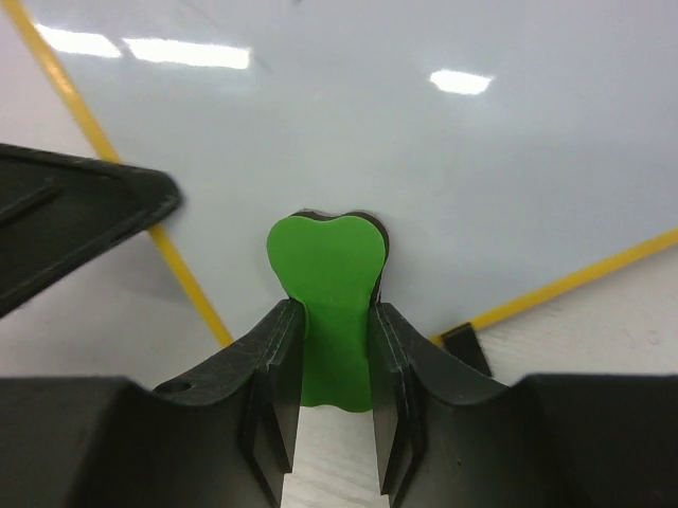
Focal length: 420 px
Prompt: closest to cam between pixel (57,267) and pixel (522,235)?
Response: Pixel (57,267)

Prompt: Depth reading at the small green eraser block at (324,259), in m?
Response: ~0.136 m

Prompt: How far is pixel (230,284) located from pixel (399,92), in m?
Response: ~0.090 m

Prompt: For this image, determine the depth of pixel (399,92). Answer in m.
Response: ~0.142 m

Prompt: does pixel (389,25) sit further than 0.2 m away from the lens
Response: Nope

Prompt: Pixel (589,150) — depth, in m?
Response: ~0.148 m

Prompt: What's the distance to pixel (230,284) from the camera position, in m?
Response: ~0.153 m

